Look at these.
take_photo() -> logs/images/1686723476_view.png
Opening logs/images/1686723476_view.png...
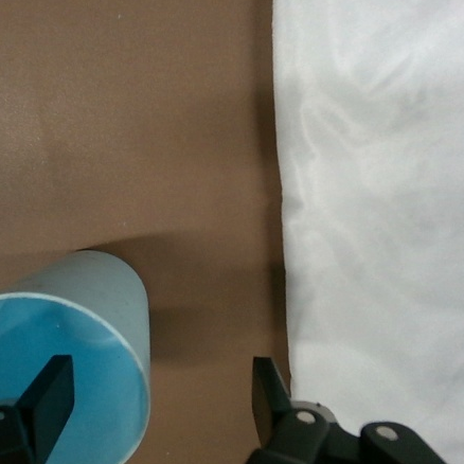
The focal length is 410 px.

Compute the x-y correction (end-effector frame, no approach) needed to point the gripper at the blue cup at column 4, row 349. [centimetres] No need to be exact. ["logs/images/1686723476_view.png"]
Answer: left by 7 and up by 1
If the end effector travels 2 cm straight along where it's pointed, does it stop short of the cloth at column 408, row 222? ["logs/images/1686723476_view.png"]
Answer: yes
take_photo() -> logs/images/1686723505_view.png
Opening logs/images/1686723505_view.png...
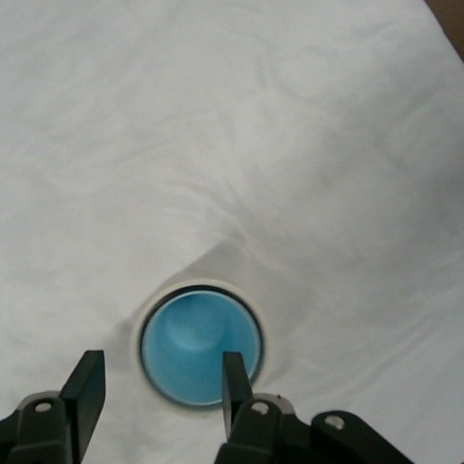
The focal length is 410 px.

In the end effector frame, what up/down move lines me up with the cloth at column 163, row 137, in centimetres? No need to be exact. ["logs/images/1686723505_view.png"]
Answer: up by 13
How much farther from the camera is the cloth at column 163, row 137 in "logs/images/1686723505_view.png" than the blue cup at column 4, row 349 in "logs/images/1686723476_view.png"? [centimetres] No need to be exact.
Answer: 16
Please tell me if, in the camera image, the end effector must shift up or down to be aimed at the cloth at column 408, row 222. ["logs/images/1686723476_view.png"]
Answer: up
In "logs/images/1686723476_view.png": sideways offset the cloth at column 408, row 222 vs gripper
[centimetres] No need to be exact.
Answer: right by 12
